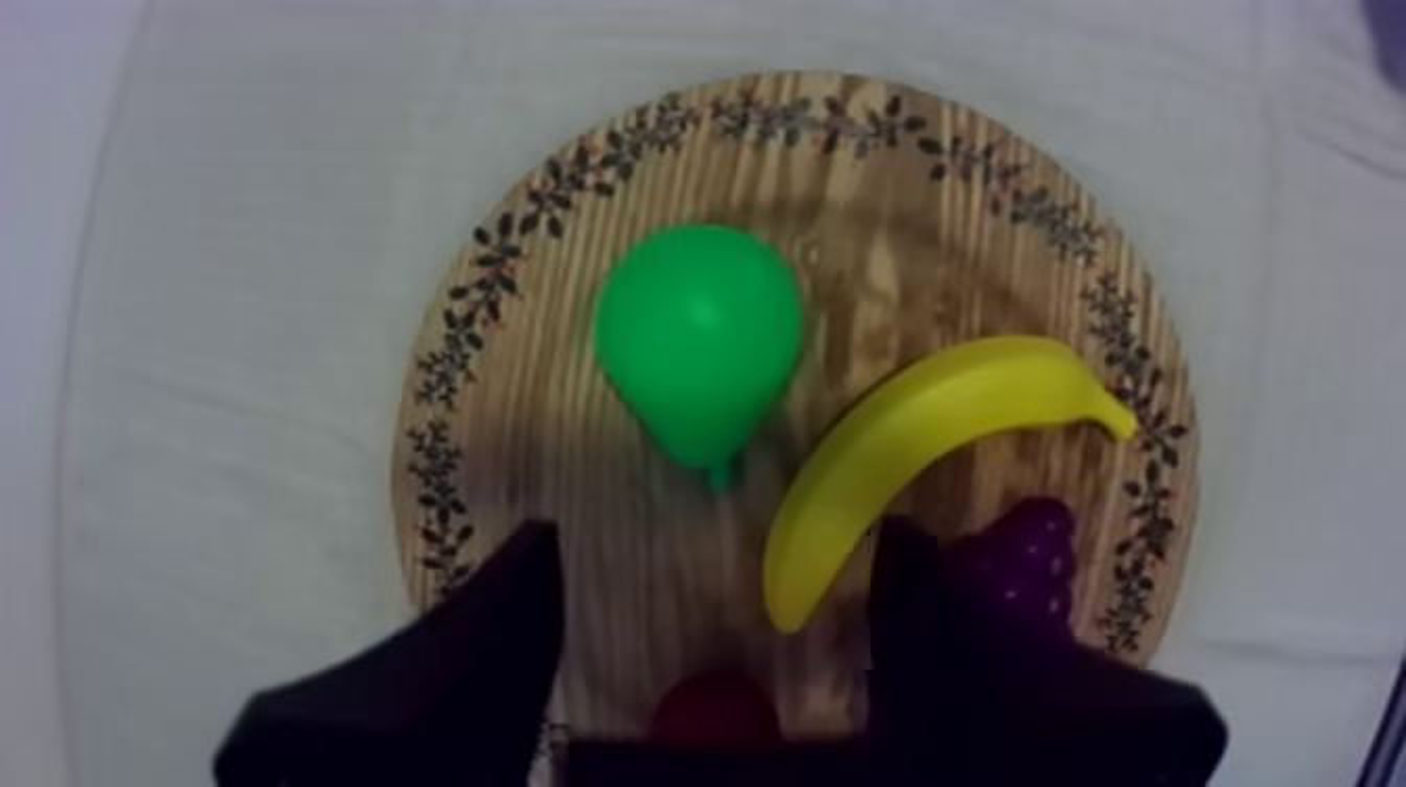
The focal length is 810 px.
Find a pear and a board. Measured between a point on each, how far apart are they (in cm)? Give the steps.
Pear: pixel (701, 335), depth ≈ 25.4 cm
Board: pixel (450, 398), depth ≈ 31.3 cm
Difference across the image ≈ 10.2 cm
Depth difference = 31.3 - 25.4 = 5.9 cm
Total distance = √(difference across the image² + depth difference²) = √(10.2² + 5.9²) = 11.8 cm
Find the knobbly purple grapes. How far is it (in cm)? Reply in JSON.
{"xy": [1034, 568], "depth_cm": 27.2}
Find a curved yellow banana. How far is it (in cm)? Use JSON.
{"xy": [923, 451], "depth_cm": 27.2}
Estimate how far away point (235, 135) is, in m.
0.33
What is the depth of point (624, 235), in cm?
31.0
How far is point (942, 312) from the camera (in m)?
0.30
